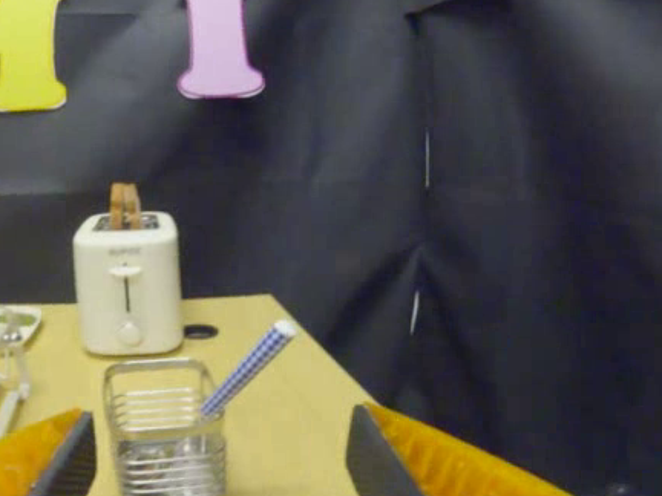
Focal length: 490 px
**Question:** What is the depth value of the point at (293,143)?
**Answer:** Approx. 36.3 in.

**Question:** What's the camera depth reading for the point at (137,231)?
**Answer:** Approx. 20.7 in.

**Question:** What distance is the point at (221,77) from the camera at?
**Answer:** Approx. 33.0 in.

